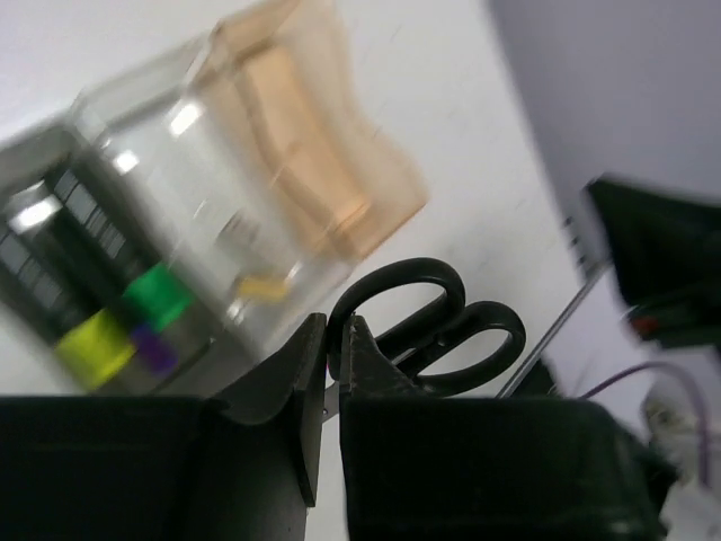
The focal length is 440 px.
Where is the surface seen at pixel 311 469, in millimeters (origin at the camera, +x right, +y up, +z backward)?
(-9, -43, -98)

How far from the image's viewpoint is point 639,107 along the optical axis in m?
0.459

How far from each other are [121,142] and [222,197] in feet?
0.227

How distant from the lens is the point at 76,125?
25.6 cm

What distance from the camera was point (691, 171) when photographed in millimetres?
463

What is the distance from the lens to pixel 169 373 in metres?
0.288

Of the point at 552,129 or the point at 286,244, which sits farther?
the point at 552,129

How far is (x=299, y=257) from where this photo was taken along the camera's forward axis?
0.339 metres

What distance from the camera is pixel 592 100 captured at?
0.487 metres

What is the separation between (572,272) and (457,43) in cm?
30.4

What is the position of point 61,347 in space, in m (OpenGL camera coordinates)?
(-0.169, -0.042, -0.255)

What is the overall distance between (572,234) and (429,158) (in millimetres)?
270

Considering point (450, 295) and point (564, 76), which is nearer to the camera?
point (450, 295)

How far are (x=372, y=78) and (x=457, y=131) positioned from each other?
10.6 cm

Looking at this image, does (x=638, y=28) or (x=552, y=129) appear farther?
(x=552, y=129)

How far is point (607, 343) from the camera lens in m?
0.595

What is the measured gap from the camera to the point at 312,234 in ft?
1.130

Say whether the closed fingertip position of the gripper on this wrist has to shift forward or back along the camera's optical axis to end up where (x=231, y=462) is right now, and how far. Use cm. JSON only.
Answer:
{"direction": "back", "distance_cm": 10.0}

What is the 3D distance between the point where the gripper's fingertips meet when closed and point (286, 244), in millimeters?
193

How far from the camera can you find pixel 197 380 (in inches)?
11.76

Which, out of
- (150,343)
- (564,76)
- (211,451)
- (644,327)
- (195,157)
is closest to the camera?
(211,451)

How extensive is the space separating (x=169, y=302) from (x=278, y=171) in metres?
0.124

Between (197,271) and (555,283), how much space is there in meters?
0.415

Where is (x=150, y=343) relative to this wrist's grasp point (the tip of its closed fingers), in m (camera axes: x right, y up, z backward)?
(-0.116, -0.024, -0.115)

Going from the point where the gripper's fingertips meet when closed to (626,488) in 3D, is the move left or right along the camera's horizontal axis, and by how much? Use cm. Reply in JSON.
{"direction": "right", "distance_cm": 2.4}

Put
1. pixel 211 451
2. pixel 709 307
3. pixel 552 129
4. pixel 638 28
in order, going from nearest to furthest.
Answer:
pixel 211 451, pixel 709 307, pixel 638 28, pixel 552 129

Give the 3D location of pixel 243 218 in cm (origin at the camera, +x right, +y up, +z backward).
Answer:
(-7.7, 4.0, -31.4)
